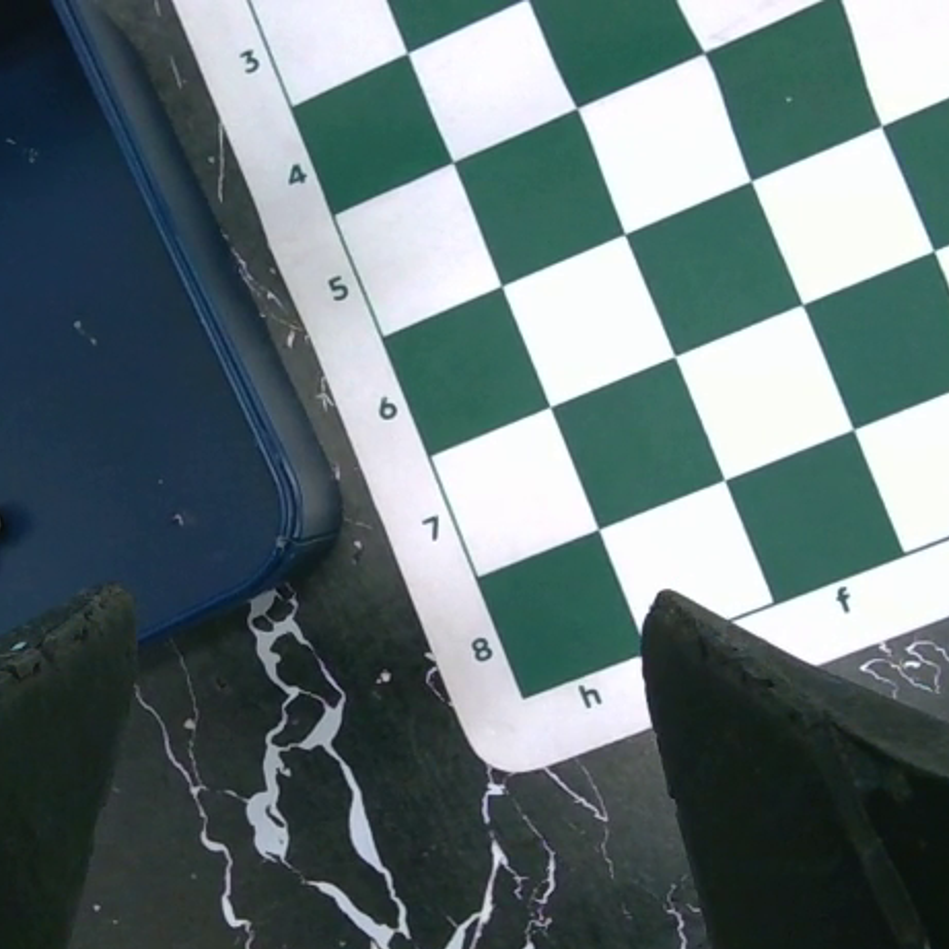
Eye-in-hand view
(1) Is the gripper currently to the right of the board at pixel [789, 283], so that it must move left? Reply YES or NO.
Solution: NO
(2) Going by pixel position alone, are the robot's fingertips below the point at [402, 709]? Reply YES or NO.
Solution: NO
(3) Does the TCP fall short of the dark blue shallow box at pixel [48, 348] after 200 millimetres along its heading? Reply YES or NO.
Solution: NO
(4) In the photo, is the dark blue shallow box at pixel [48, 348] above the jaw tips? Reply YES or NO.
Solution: YES
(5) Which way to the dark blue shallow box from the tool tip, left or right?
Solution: left
